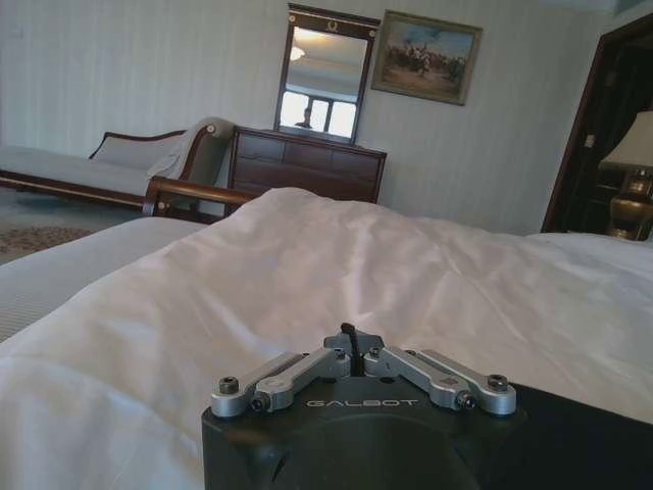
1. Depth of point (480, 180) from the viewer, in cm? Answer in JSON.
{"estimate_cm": 351.5}
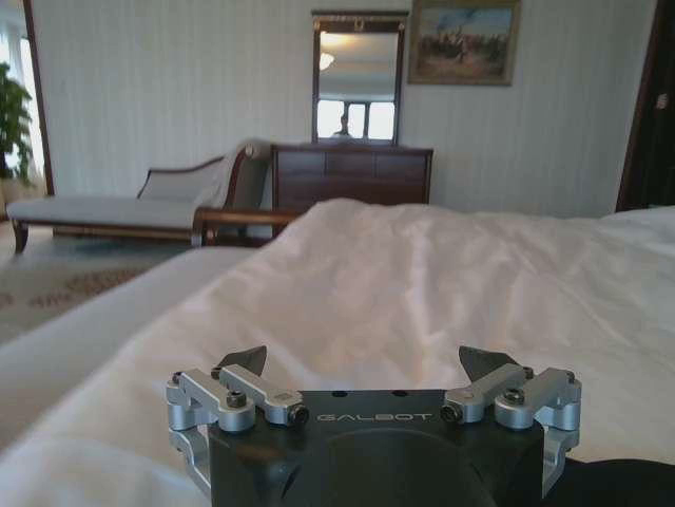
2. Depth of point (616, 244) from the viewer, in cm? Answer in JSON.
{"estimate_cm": 96.1}
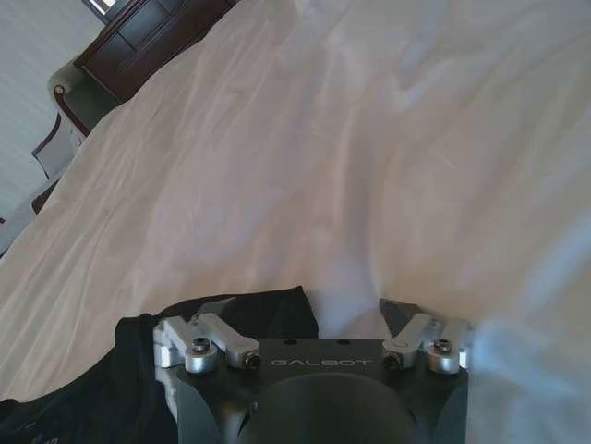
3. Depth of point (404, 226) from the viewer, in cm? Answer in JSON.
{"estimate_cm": 21.5}
